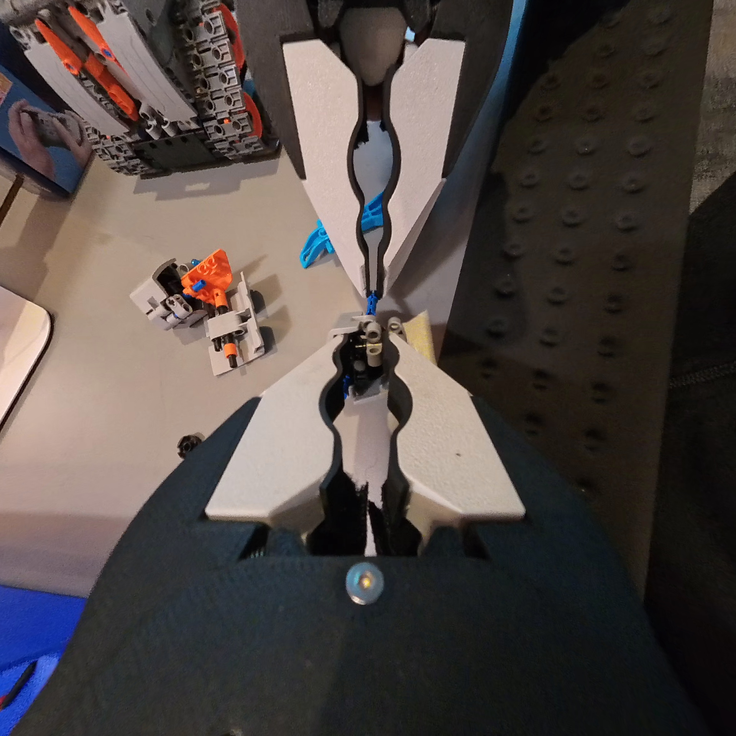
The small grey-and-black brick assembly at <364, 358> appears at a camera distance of 15.4 centimetres.
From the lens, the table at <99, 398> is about 24.3 centimetres away.
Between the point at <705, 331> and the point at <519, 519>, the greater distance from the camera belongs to the point at <705, 331>.
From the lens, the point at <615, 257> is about 14.8 centimetres away.
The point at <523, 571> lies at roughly 5.4 centimetres from the camera.
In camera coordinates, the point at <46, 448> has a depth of 24.5 centimetres.
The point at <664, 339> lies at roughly 13.6 centimetres from the camera.
